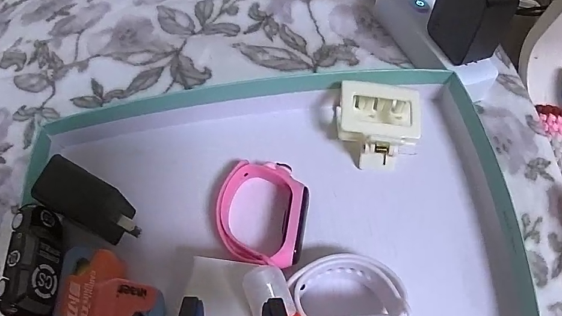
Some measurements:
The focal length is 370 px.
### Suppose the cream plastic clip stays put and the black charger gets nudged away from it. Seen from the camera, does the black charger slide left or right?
Right

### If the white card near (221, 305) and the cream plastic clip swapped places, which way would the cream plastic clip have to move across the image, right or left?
Left

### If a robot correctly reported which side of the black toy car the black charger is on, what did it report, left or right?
Right

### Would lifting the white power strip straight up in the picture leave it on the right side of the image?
Yes

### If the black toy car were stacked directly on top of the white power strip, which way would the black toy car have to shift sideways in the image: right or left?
Right

